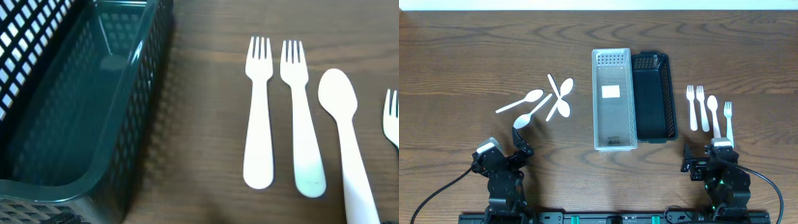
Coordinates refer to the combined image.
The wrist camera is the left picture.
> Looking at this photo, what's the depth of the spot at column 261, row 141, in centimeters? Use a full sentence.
The spot at column 261, row 141 lies at roughly 24.7 centimeters from the camera.
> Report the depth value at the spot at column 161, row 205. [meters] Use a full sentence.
The range from the camera to the spot at column 161, row 205 is 0.219 meters.
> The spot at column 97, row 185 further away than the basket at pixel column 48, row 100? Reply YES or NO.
NO
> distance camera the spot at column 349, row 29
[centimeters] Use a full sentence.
The distance from the camera to the spot at column 349, row 29 is 33.9 centimeters.
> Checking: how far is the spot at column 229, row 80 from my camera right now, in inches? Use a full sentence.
The spot at column 229, row 80 has a depth from the camera of 11.6 inches.
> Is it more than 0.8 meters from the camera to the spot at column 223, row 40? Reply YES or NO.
NO
